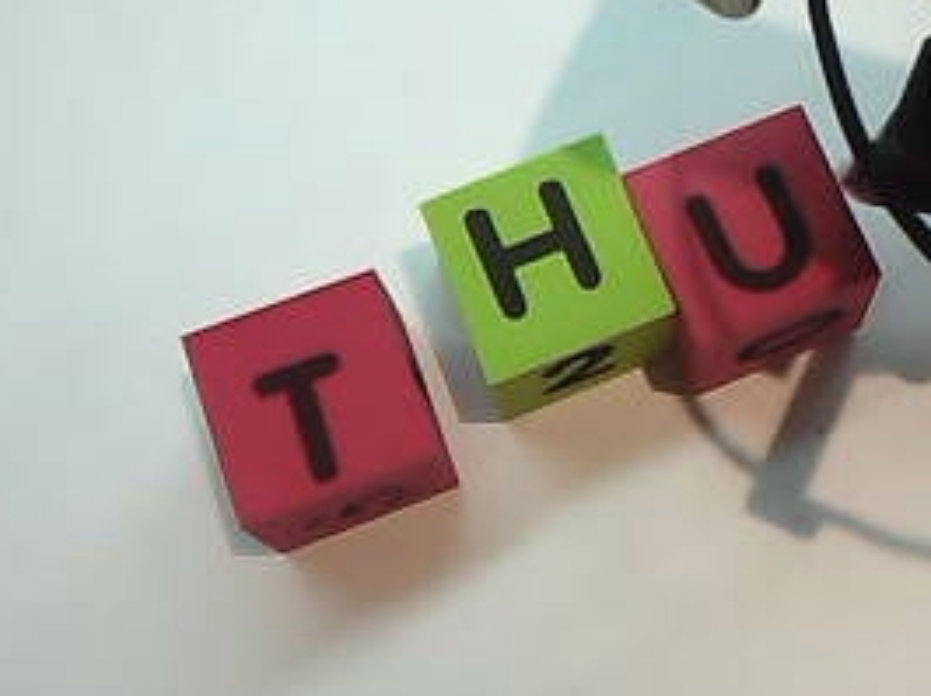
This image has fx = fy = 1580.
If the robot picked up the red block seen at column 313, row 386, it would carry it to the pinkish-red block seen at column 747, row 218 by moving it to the right in the frame.
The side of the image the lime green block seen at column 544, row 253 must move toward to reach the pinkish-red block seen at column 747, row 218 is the right.
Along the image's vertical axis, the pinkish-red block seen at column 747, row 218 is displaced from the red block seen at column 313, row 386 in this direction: up.
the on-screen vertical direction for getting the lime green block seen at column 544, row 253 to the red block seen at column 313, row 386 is down
